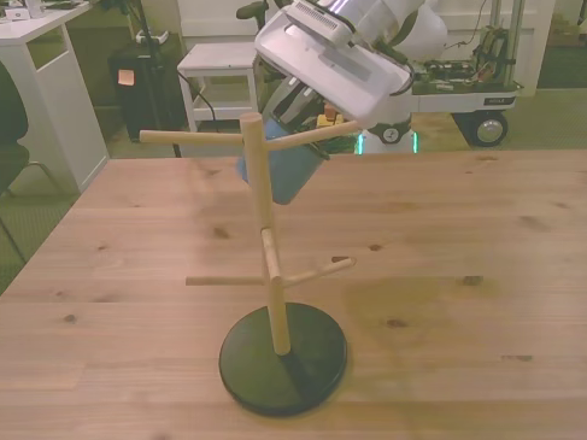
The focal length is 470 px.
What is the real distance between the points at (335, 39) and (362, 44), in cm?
3.5
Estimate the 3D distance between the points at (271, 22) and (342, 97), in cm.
15.6
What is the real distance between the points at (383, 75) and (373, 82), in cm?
1.4
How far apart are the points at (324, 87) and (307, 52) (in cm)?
5.7
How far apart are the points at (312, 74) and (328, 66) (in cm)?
2.0
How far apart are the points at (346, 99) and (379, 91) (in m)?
0.04
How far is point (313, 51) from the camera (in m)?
0.58
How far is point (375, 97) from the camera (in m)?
0.53
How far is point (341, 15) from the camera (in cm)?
54.9
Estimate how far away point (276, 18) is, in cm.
60.9
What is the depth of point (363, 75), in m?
0.55
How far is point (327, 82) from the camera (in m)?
0.56
